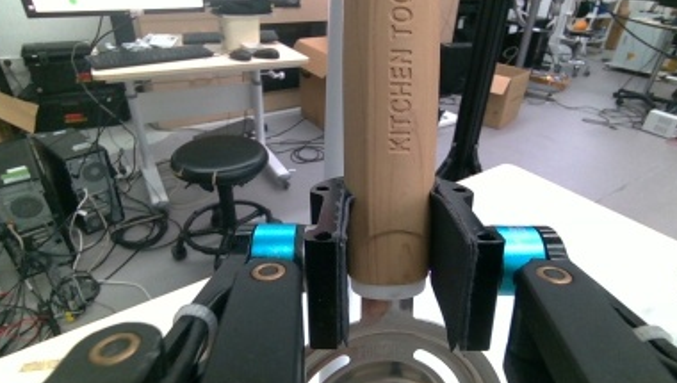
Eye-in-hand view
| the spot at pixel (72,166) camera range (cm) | 144 |
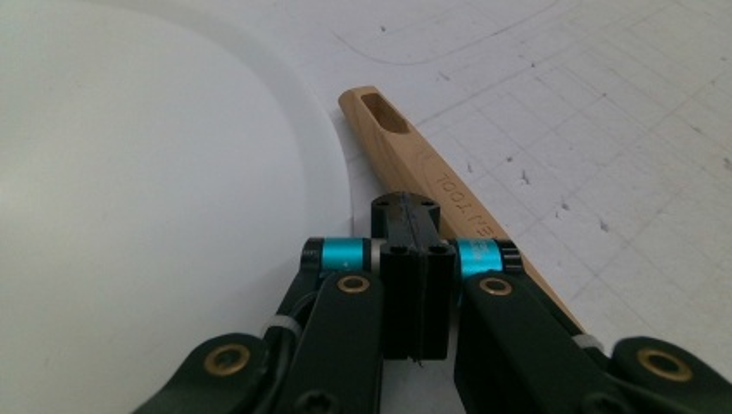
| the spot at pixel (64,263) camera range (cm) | 9 |
